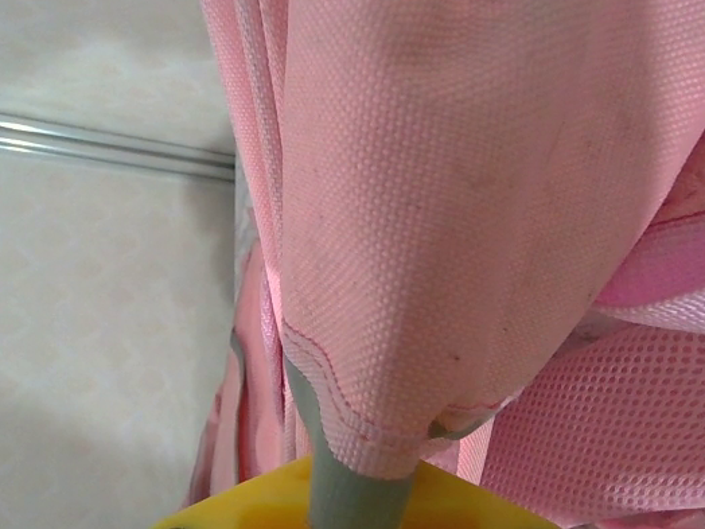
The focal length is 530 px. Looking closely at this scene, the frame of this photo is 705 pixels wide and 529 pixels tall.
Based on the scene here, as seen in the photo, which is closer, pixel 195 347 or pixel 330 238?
pixel 330 238

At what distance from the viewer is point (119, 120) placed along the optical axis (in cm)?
59.9

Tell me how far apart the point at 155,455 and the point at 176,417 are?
0.047 meters

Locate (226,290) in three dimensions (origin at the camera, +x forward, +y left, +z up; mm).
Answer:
(694, 164, -34)

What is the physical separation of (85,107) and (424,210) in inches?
23.96

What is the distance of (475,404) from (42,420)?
0.620 meters

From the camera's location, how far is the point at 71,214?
2.027 ft

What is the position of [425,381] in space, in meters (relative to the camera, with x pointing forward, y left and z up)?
(0.060, -0.008, -0.013)

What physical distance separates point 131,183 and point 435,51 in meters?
0.670

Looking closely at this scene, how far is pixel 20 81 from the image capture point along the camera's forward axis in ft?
1.694

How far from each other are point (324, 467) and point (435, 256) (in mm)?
28

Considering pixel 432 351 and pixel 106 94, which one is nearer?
pixel 432 351

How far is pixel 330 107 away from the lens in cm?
6.2

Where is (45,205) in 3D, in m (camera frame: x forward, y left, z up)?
(0.605, 0.351, 0.068)

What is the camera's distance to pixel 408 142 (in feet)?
0.190

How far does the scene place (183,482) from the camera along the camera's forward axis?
24.23 inches

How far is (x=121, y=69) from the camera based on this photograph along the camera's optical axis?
50.2cm

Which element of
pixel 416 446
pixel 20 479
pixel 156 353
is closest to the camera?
pixel 416 446

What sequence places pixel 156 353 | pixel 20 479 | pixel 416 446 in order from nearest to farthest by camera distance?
pixel 416 446 → pixel 20 479 → pixel 156 353

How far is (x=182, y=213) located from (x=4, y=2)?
312 millimetres

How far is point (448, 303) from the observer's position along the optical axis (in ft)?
0.199

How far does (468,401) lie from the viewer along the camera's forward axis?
6.4cm

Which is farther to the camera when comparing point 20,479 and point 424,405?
point 20,479
